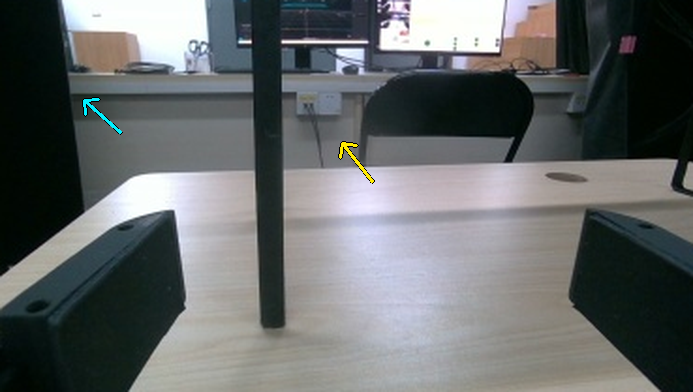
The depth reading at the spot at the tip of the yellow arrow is 5.3 feet.
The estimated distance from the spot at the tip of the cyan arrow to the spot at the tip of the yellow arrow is 3.1 feet.
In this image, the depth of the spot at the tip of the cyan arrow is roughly 4.6 feet.
